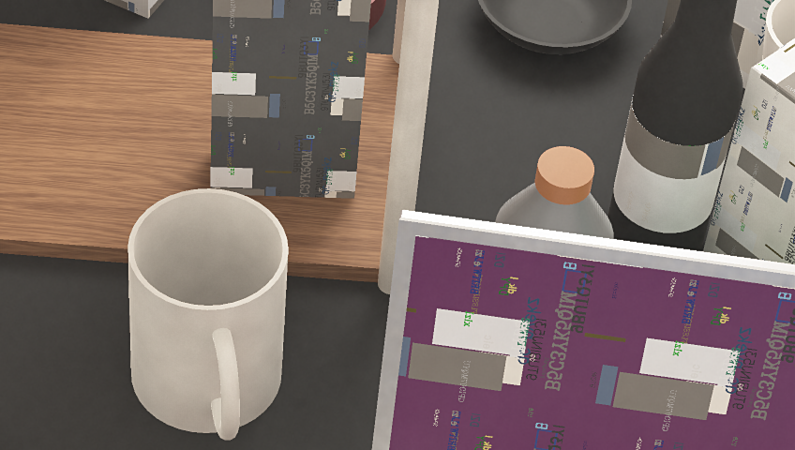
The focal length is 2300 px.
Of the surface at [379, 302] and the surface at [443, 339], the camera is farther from the surface at [379, 302].
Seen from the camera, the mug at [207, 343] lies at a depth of 1227 millimeters.
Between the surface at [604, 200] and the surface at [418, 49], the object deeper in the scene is the surface at [604, 200].
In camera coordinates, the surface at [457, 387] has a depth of 1174 millimeters.
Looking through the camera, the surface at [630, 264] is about 1116 millimeters away.
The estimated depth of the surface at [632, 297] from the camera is 1127 millimeters.
